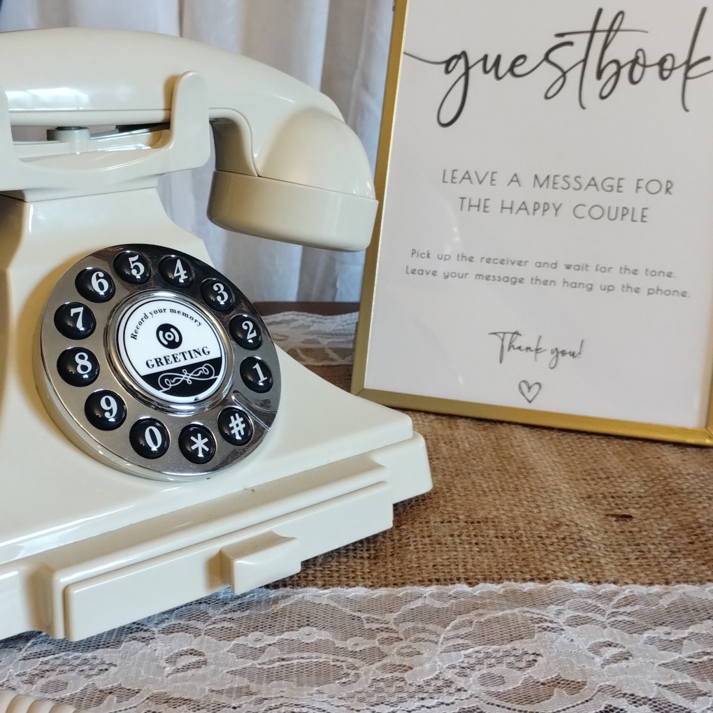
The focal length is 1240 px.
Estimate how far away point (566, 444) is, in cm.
52.1
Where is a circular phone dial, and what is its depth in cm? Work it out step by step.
Location: (156, 364)
Endpoints: (56, 285), (258, 441)
Apparent span = √((258 - 56)² + (441 - 285)²) = 255 px
Real span ≈ 8.3 cm
Distance from the camera = focal length × real span / apparent span = 1240 × 8.3 / 255 = 40.4 cm
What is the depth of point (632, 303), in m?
0.526
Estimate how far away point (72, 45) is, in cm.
39.8
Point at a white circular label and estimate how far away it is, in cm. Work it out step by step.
Location: (172, 349)
Endpoints: (126, 311), (216, 389)
Apparent span = √((216 - 126)² + (389 - 311)²) = 119 px
Real span ≈ 3.9 cm
Distance from the camera = focal length × real span / apparent span = 1240 × 3.9 / 119 = 40.6 cm
